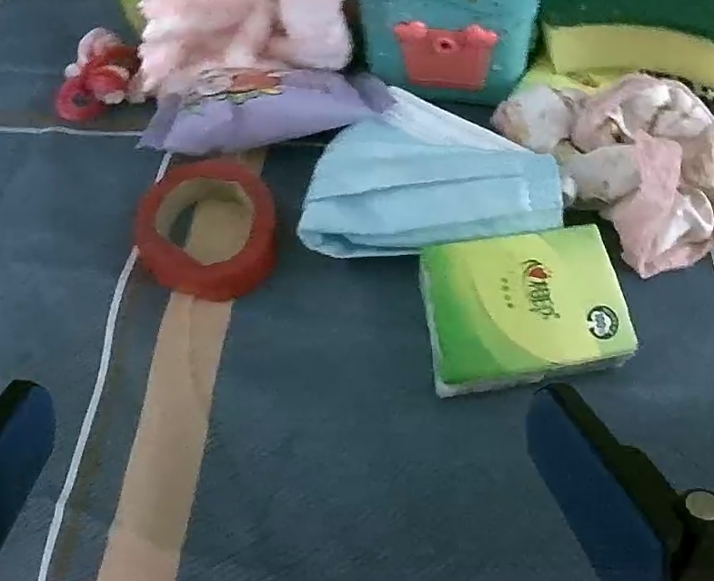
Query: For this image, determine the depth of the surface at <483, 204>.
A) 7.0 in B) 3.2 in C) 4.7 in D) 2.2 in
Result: A)
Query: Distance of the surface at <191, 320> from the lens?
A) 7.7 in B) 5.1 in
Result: A)
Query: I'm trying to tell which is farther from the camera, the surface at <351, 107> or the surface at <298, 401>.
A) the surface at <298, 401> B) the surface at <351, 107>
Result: B)
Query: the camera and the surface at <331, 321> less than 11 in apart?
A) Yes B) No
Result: A)
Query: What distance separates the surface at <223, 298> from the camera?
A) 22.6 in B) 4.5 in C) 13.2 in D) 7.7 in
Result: D)
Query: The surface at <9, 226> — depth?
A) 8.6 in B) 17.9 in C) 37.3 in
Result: A)
